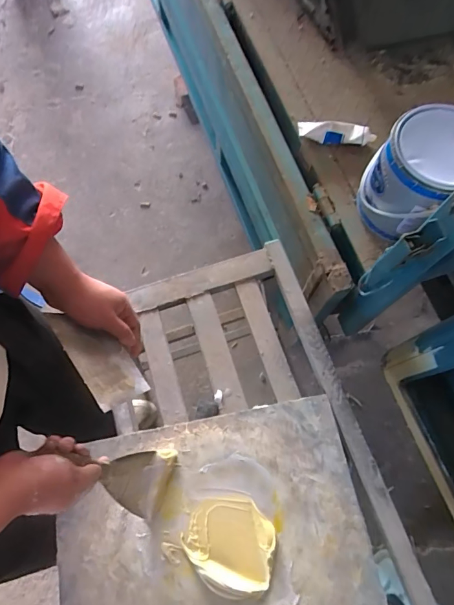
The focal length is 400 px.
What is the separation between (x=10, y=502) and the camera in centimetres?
40.6

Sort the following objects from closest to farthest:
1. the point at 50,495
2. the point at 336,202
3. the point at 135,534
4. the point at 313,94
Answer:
the point at 50,495
the point at 135,534
the point at 336,202
the point at 313,94

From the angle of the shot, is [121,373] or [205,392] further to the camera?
[205,392]

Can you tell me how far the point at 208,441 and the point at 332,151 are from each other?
0.61 meters

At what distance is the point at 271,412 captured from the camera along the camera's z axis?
2.127 feet

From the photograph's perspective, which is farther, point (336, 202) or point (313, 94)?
point (313, 94)

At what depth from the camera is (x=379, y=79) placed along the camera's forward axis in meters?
0.88

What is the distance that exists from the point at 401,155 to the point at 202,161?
122.6 cm

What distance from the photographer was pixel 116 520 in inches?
23.09

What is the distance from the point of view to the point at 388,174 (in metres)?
0.63

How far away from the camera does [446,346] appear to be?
0.69 meters

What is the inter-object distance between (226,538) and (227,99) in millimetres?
946

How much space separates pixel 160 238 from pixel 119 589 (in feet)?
4.01

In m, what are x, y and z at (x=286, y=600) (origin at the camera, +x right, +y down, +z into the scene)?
(0.082, 0.410, 0.551)

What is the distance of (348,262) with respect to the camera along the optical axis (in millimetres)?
745

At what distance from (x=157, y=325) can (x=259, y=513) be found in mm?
340

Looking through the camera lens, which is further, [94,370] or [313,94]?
[313,94]

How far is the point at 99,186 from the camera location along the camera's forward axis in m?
1.72

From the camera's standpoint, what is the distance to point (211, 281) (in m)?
0.74

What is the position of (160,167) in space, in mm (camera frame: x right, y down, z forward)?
(-281, -574, 1701)

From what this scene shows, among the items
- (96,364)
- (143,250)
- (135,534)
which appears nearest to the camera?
(96,364)

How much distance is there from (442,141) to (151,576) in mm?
763

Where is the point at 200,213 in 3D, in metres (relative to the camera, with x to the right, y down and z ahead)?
(-0.109, -0.363, 1.636)
